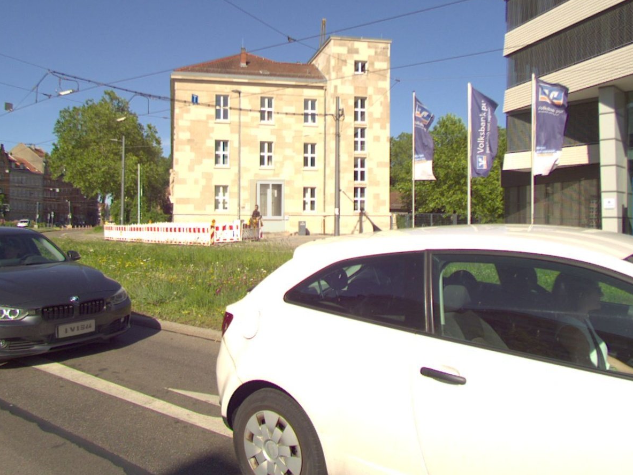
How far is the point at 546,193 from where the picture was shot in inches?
1453

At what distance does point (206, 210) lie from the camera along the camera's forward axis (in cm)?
4113

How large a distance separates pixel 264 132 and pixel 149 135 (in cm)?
3061

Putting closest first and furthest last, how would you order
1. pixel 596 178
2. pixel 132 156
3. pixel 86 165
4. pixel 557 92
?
1. pixel 557 92
2. pixel 596 178
3. pixel 86 165
4. pixel 132 156

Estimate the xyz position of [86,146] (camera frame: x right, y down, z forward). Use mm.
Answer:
(-28305, -10799, 62802)

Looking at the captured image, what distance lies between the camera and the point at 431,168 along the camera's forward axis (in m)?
25.6

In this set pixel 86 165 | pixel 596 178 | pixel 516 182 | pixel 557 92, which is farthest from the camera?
pixel 86 165

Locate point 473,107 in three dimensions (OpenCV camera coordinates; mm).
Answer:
(6708, -5477, 23674)

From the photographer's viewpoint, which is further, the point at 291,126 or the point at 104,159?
the point at 104,159

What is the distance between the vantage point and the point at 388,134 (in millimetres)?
43454

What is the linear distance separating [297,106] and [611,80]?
2205 centimetres

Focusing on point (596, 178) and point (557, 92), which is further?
point (596, 178)

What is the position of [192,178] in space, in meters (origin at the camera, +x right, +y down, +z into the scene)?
(-9.70, -4.49, 40.80)

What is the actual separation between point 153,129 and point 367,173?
118ft

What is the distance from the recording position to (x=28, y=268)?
5.89 meters

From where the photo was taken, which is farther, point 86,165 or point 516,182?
point 86,165

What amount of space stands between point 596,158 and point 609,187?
288cm

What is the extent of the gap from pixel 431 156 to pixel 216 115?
25.4 metres

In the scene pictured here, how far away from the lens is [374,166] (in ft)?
142

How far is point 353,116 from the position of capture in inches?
1684

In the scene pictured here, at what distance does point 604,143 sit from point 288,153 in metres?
21.9

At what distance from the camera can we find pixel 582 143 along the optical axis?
32.9 m

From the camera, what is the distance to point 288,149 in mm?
42789
